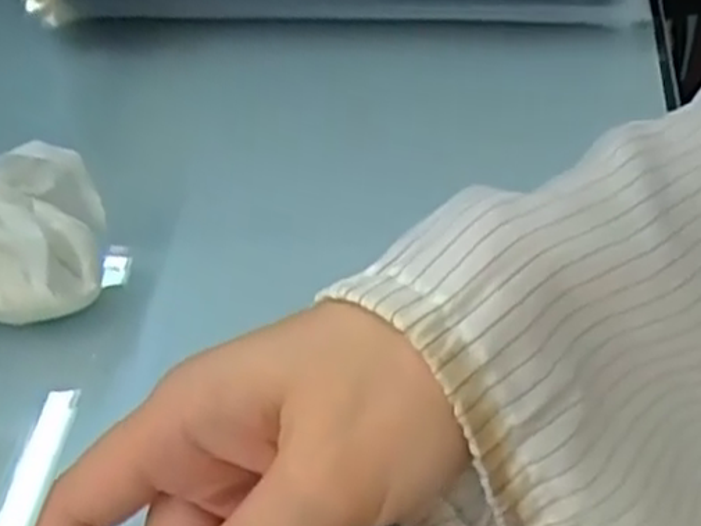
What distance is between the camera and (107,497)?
0.221 m

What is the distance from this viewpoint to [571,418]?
0.210m

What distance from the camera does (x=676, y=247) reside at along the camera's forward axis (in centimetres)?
23.4

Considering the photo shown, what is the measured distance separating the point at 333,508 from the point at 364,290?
4.8 centimetres

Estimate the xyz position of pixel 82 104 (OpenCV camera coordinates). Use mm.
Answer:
(-141, -83, 498)

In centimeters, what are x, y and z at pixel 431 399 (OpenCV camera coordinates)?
(1.7, 2.8, 19.7)

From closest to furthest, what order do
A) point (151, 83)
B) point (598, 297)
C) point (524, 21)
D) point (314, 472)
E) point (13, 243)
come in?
point (314, 472), point (598, 297), point (13, 243), point (524, 21), point (151, 83)

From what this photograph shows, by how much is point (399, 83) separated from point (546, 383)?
299mm

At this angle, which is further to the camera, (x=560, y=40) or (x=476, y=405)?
(x=560, y=40)

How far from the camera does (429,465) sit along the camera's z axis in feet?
0.659

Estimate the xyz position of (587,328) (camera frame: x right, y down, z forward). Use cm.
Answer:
(5.4, 1.5, 21.8)

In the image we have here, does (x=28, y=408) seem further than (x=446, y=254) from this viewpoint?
Yes

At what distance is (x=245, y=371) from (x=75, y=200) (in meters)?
0.144

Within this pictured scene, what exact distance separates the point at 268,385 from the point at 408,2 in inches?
10.65

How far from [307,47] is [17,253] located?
0.207m

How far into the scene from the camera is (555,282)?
0.213 metres

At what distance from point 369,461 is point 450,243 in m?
0.052

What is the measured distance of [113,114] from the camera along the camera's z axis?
50.1 centimetres

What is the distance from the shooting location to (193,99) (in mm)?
493

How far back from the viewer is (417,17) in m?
0.435

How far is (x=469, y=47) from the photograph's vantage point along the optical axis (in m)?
0.452

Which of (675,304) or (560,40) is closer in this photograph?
(675,304)

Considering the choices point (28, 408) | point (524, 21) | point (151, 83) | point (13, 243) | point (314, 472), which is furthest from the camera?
point (28, 408)
